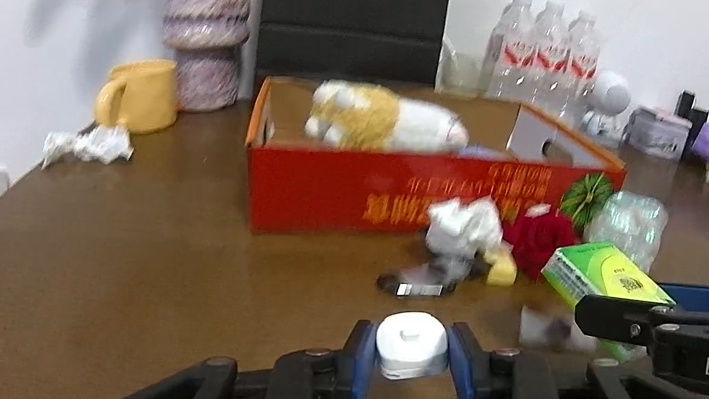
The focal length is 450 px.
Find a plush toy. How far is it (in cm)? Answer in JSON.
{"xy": [367, 117], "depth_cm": 32.8}
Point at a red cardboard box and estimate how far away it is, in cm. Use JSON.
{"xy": [303, 185], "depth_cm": 31.6}
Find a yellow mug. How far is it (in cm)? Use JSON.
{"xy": [138, 98], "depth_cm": 46.2}
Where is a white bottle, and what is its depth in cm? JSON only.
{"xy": [511, 40], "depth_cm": 67.0}
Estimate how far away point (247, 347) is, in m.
0.23
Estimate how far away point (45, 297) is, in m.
0.22
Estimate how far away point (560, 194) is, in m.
0.38
